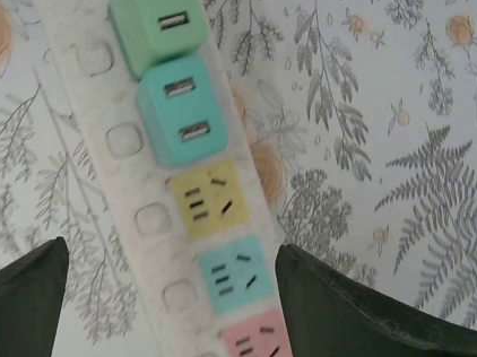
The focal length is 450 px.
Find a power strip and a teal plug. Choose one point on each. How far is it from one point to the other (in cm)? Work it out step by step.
Power strip: at (225, 348), depth ~ 23.3 cm
Teal plug: at (178, 103), depth ~ 17.4 cm
Offset across the image ~ 11.9 cm
Depth offset = 23.3 - 17.4 = 5.9 cm
Total distance = sqrt(offset across the image**2 + depth offset**2) = sqrt(11.9**2 + 5.9**2) = 13.3 cm
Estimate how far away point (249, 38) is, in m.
0.254
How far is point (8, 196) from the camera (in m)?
0.240
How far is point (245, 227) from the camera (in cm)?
23.0
